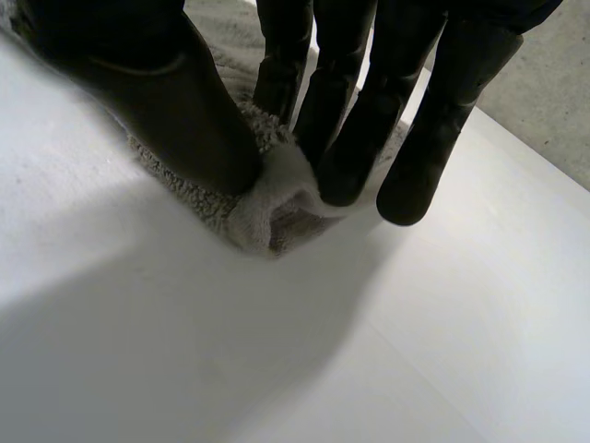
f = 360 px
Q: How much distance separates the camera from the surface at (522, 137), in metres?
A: ~0.544 m
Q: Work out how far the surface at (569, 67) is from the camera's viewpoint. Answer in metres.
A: ~0.490 m
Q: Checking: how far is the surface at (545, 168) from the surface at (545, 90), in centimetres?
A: ~11.2 cm
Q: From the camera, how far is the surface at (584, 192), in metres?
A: ~0.500 m
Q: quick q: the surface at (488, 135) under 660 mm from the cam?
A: yes
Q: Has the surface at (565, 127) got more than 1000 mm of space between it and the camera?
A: no
